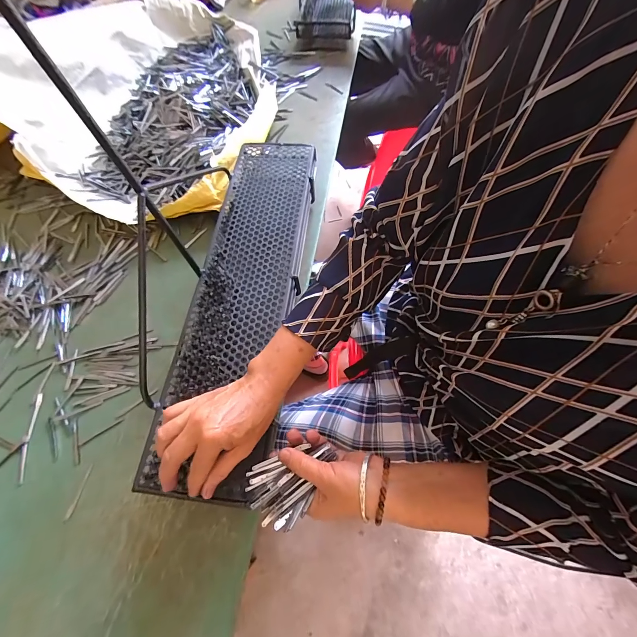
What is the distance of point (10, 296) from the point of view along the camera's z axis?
53.4 centimetres

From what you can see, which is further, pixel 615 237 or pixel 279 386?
pixel 279 386

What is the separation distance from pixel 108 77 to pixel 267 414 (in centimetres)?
94.7

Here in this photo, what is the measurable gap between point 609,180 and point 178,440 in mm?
375

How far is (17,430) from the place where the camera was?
0.440m

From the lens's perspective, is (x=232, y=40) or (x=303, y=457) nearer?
(x=303, y=457)

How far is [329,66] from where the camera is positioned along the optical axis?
2.788ft

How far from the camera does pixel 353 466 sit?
295mm

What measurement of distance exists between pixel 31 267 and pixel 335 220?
3.673ft

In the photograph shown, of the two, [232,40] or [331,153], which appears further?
[232,40]

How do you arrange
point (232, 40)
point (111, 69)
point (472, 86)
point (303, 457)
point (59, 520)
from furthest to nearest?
point (232, 40)
point (111, 69)
point (59, 520)
point (303, 457)
point (472, 86)

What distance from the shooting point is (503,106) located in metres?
0.190

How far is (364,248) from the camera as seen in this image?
0.326m

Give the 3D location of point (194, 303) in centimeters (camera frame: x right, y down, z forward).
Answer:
(-18.5, -2.3, 43.5)

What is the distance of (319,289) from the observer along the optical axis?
0.334 metres

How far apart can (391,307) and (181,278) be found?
0.382 m

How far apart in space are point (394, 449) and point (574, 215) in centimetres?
35.5

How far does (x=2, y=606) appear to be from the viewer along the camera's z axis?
35.4cm

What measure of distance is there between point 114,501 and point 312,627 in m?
0.762

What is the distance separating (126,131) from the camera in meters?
0.669

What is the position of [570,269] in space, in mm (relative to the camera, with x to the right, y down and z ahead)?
(168, -33, 195)

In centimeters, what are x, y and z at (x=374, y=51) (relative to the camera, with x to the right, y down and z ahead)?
(19.1, -91.2, 100.0)

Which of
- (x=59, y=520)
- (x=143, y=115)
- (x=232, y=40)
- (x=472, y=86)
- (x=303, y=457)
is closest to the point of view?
(x=472, y=86)
